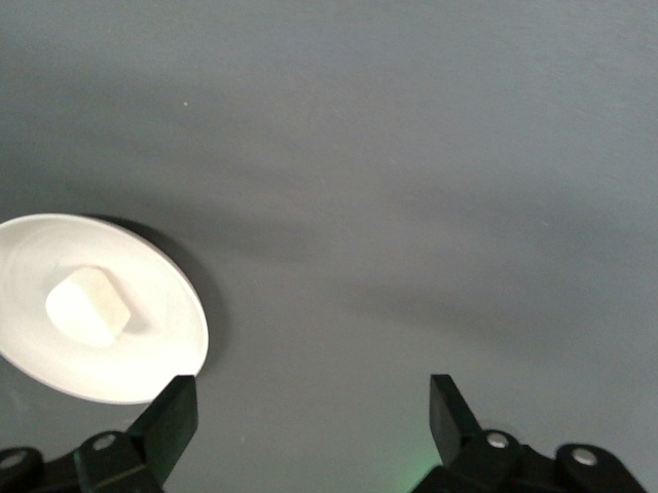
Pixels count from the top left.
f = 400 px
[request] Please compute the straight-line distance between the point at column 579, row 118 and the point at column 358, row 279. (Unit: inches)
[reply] 7.9 in
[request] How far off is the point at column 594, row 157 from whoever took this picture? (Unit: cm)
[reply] 28.5 cm
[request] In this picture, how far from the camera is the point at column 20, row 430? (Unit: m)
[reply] 0.453 m
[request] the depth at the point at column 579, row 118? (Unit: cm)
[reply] 27.2 cm
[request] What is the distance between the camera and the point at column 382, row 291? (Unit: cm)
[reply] 34.6 cm
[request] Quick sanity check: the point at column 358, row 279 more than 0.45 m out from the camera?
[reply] no
